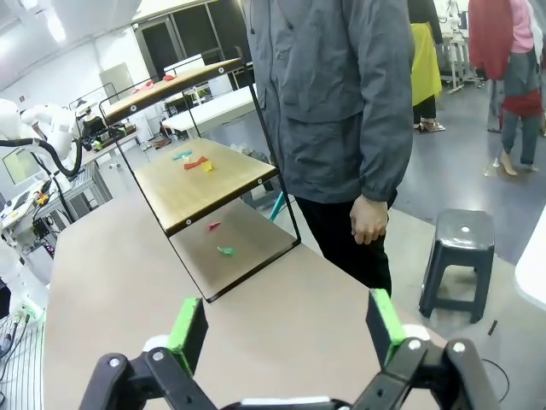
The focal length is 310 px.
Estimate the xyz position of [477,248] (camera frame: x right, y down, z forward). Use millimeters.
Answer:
(746, 133, 949)

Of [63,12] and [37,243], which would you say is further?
[63,12]

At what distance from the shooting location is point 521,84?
130.8 cm

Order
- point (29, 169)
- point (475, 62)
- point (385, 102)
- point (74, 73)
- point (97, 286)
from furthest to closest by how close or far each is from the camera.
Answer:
point (74, 73)
point (29, 169)
point (475, 62)
point (97, 286)
point (385, 102)

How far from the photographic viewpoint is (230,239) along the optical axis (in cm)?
65.4

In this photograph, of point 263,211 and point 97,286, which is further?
point 263,211

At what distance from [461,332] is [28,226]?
9.867 feet

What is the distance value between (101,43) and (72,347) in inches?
243.94

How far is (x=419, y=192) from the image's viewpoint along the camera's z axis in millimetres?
1959

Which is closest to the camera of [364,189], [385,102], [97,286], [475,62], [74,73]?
[385,102]

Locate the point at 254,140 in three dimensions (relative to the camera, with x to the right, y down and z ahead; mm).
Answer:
(-223, -841, 3513)

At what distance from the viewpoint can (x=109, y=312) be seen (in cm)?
55.6

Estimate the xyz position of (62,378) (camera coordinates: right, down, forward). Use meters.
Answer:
(-0.400, 0.315, 0.421)

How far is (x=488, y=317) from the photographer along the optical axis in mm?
1020

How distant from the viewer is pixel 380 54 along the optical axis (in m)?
0.46

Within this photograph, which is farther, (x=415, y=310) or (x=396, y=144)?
(x=415, y=310)

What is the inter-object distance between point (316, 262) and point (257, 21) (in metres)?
0.55

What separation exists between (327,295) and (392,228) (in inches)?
57.86

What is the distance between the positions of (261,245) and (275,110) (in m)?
0.33

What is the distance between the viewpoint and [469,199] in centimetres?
170.6

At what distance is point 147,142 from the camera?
5529mm

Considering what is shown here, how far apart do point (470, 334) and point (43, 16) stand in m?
5.20

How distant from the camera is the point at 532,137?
149.4 cm
